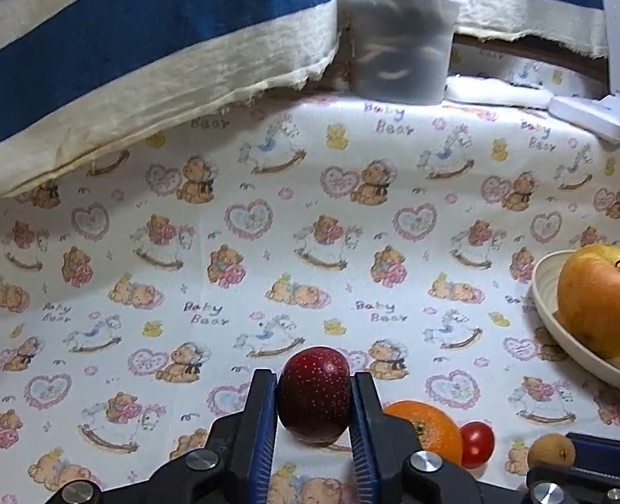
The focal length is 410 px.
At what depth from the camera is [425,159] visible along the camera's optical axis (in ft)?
0.972

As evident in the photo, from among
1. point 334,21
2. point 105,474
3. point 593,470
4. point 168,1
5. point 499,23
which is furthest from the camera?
point 499,23

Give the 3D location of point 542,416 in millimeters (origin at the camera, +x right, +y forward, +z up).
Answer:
(146, 210, -100)

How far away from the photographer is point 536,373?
0.802ft

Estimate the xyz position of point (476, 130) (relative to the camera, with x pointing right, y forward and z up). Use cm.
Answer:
(12.8, 28.9, 9.5)

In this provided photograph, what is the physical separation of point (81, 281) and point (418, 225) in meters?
0.287

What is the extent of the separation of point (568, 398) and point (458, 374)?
0.269ft

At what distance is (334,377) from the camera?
0.108m

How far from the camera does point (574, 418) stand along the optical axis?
206mm

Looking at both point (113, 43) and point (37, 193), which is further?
point (37, 193)

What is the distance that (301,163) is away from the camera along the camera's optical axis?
29.3cm

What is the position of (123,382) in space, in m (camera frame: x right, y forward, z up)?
(-0.120, 0.233, -0.082)

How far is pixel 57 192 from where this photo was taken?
28.6 cm

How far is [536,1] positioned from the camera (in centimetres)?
32.9

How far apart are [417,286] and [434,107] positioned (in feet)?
0.479

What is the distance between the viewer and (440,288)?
13.07 inches

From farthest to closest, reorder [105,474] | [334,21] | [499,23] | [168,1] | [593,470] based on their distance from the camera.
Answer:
[499,23] > [334,21] > [168,1] > [105,474] > [593,470]

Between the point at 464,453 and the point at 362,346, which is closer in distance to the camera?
the point at 464,453

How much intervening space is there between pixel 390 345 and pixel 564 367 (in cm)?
13.3

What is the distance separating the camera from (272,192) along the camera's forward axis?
30.5 centimetres

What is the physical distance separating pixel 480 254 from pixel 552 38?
276 millimetres

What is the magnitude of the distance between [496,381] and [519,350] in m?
0.042
